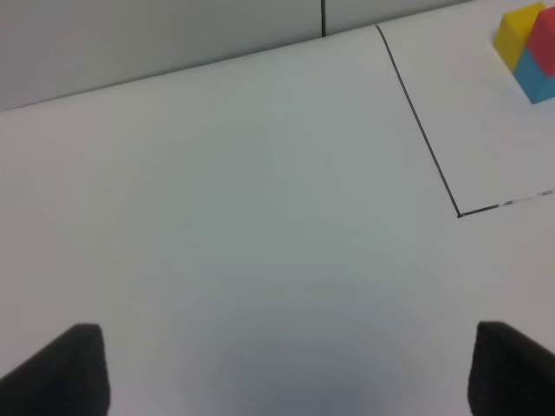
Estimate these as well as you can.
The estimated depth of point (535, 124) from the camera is 490 mm.
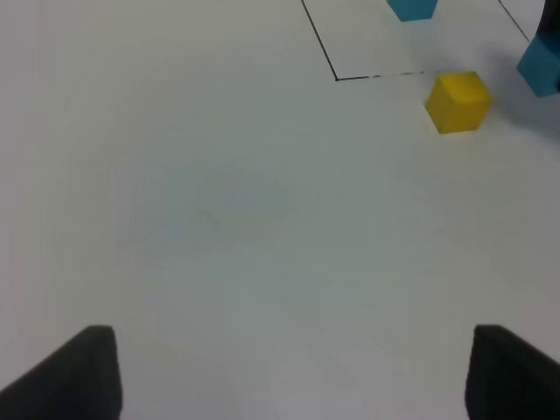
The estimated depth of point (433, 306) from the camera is 393 mm.
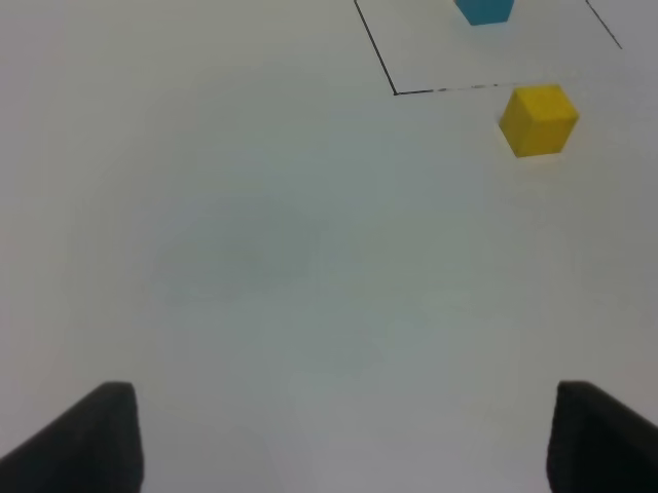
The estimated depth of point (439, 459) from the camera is 353 mm.
